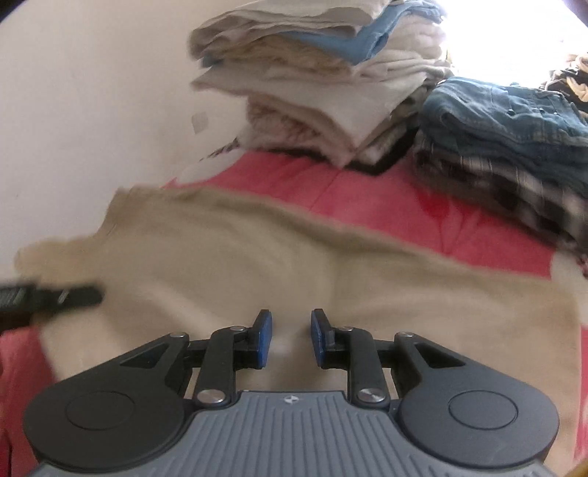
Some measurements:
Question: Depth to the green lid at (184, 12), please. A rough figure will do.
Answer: I can't answer that: there isn't a green lid in the photo.

Question: Point to any pants.
Answer: (257, 264)

Question: Please tell me the depth of point (393, 278) as seen from the camera. A rough figure will do.
Answer: 0.15 m

